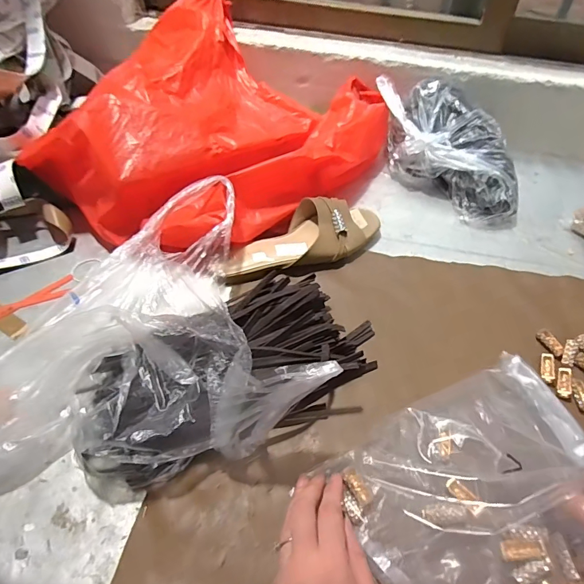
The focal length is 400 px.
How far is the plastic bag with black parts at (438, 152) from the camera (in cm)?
62.3
